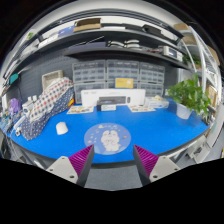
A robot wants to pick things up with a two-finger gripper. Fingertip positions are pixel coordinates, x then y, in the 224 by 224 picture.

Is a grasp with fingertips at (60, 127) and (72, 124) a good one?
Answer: No

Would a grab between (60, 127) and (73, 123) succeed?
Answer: No

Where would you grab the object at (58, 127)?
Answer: [[55, 131], [68, 127]]

